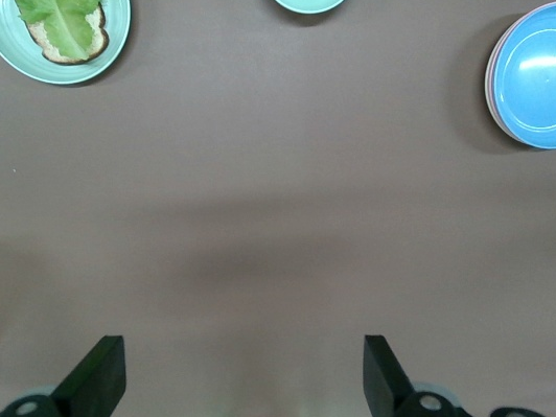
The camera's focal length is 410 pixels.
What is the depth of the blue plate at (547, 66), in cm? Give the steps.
True span ≈ 19.8 cm
Opposite edges: (546, 5), (546, 147)
Apparent span = 147 − 5 = 142 px
Depth = focal length × true span / apparent span = 410 × 19.8 / 142 = 57.2 cm
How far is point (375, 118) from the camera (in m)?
0.600
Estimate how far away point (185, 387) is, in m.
0.680
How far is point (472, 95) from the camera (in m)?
0.598
